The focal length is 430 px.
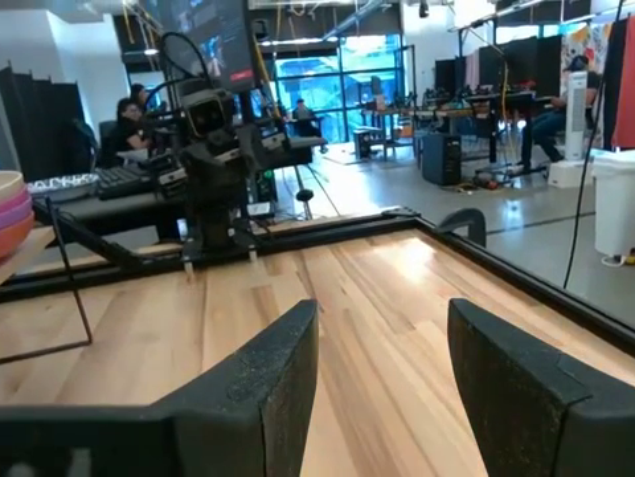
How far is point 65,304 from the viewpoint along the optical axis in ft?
2.17

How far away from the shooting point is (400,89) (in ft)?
18.34

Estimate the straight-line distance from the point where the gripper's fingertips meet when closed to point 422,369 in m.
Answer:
0.32

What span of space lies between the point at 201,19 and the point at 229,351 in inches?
41.50

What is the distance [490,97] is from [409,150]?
1651 millimetres

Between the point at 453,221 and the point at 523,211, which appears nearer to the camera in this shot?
the point at 453,221

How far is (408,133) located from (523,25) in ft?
6.20

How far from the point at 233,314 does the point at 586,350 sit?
403mm

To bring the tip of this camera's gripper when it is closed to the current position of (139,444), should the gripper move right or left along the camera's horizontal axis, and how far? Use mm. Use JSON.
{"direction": "left", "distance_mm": 33}

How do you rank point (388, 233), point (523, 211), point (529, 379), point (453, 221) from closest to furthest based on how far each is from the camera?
point (529, 379) < point (453, 221) < point (388, 233) < point (523, 211)

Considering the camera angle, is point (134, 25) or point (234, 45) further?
point (134, 25)

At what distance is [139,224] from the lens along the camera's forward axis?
1031 mm

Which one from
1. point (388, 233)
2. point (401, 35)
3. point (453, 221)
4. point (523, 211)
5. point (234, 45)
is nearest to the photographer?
point (453, 221)

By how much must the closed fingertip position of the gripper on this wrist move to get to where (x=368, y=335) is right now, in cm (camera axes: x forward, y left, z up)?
(36.0, -3.8, -8.8)

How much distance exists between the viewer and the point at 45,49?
16.633 feet

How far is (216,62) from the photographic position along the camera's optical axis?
1201 millimetres

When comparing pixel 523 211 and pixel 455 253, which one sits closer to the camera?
pixel 455 253

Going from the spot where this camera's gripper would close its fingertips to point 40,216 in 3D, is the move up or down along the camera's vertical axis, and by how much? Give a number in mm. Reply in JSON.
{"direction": "up", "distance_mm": 52}

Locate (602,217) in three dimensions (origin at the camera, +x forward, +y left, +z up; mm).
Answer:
(2548, -1790, 129)

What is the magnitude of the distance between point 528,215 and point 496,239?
0.65 meters

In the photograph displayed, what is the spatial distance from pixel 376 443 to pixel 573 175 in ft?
15.44

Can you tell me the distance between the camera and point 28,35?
16.303 ft

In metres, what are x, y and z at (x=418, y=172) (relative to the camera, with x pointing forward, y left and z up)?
(5.412, -1.303, 0.837)

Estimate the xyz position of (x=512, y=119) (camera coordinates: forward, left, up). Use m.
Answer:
(4.467, -2.107, 1.277)

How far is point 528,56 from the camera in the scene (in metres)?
4.11

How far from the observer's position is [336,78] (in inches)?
218.64

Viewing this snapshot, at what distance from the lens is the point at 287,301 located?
57.8 cm
